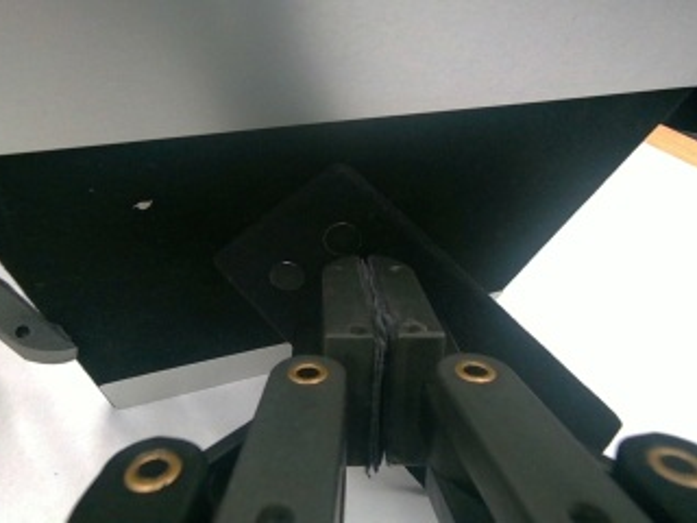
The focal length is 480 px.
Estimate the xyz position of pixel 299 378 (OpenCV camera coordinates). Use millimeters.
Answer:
(-7, 17, 68)

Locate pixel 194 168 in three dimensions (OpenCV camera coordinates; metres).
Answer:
(-0.029, -0.018, 0.088)

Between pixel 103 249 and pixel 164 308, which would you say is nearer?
pixel 103 249

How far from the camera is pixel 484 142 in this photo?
0.360 feet

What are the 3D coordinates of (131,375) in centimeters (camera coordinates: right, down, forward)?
(-7.0, 3.7, 14.9)

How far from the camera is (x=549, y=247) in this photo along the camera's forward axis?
26.4 centimetres

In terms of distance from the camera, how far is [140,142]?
0.260ft

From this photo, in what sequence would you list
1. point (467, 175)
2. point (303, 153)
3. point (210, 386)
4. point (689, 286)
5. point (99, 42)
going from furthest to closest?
1. point (689, 286)
2. point (210, 386)
3. point (467, 175)
4. point (303, 153)
5. point (99, 42)

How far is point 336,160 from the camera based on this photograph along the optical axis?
9.9 cm

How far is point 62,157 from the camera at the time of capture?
76mm

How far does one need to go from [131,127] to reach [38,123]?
1.4 cm

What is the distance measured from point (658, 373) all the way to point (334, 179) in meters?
0.198

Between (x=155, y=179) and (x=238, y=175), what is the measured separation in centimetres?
1.6

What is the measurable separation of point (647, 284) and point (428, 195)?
205 mm

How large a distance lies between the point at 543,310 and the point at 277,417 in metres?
0.199

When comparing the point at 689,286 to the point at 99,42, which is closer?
the point at 99,42

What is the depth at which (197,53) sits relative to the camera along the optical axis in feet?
0.230

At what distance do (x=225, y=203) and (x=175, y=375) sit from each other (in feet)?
0.286

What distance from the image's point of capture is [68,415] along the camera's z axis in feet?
0.542

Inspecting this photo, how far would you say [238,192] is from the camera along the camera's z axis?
97 millimetres

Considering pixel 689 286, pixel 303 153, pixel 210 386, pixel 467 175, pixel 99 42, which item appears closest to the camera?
pixel 99 42

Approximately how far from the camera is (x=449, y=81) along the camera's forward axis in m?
0.091

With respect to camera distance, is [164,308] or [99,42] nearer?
[99,42]
